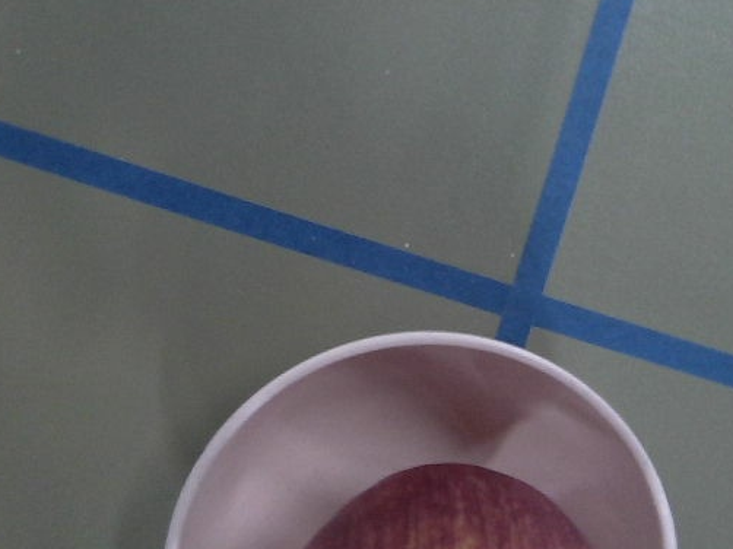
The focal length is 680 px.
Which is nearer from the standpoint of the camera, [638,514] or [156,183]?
[638,514]

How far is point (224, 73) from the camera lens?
0.662 feet

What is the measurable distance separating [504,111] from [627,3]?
0.049 m

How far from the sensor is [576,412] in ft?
0.556

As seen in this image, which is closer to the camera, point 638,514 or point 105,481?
point 638,514

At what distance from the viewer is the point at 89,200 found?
20.5 cm

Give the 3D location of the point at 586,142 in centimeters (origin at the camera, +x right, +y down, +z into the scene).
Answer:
(6.7, -4.0, 20.4)

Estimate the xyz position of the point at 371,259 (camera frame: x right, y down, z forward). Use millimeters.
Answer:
(2, -5, 207)

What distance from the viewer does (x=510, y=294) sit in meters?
0.208

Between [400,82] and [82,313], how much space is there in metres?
0.118

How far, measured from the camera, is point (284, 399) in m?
0.171

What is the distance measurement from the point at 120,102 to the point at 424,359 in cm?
11.6

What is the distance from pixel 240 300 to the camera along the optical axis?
208 mm

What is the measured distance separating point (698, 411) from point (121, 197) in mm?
191

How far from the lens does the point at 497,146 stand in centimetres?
20.4

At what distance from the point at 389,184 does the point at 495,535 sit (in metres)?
0.109

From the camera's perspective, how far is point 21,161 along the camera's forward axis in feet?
0.668

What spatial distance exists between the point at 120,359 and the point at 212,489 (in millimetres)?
64

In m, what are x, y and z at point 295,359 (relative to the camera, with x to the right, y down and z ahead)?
(-0.022, 0.026, 0.210)

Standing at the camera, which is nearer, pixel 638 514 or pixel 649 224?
pixel 638 514

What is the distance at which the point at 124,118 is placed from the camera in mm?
203
